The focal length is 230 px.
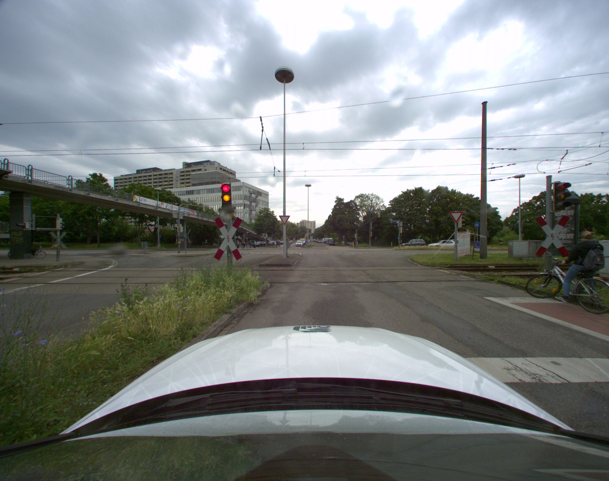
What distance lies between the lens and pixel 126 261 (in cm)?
1653

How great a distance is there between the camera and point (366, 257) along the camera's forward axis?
17.5 m

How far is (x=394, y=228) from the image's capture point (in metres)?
53.4

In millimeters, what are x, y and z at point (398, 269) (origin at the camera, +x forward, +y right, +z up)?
(11577, 4551, -1544)

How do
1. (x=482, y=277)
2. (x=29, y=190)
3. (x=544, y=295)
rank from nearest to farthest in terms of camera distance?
(x=544, y=295) → (x=482, y=277) → (x=29, y=190)

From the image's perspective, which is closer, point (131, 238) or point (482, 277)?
point (482, 277)

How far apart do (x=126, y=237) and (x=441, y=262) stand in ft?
273

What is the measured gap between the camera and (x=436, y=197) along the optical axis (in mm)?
52288

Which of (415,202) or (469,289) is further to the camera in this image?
(415,202)

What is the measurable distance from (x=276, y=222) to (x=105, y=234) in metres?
51.8

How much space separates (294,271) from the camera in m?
11.2

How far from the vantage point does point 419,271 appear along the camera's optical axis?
10974 mm

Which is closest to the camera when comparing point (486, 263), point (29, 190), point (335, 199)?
point (486, 263)

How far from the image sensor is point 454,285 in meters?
7.45

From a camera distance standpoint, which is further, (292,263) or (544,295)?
(292,263)

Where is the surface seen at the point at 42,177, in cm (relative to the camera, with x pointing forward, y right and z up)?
(1770, -2069, 469)

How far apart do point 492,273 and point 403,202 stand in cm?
4978

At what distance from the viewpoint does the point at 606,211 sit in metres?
52.7

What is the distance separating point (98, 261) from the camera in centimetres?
1717

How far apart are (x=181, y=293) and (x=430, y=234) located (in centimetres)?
6465

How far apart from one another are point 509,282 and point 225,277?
8.89m

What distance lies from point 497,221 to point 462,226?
6.60 meters

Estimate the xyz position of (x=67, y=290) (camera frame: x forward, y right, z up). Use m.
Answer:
(7.09, -7.51, -1.57)
